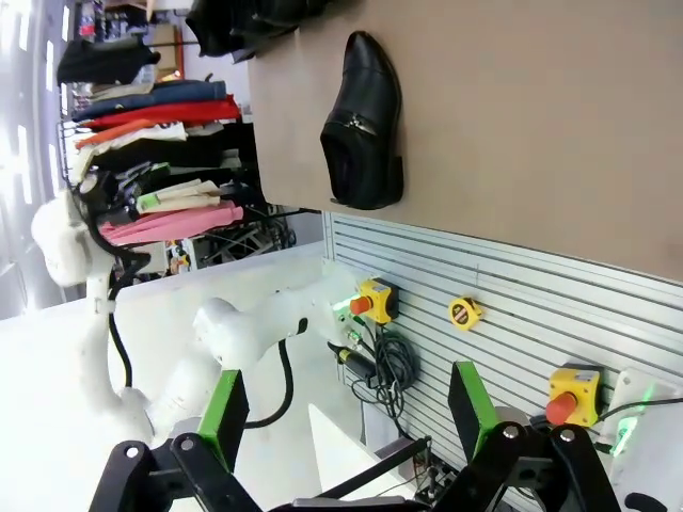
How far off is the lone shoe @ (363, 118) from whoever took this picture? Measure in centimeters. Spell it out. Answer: fifty-one centimetres
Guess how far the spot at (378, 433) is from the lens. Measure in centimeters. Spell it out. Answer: one hundred fourteen centimetres
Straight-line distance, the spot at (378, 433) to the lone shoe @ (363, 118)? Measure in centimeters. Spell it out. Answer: ninety-eight centimetres
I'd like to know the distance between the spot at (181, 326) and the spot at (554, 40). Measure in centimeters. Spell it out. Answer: one hundred eighty-seven centimetres
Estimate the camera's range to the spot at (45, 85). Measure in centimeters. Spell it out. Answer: four hundred two centimetres
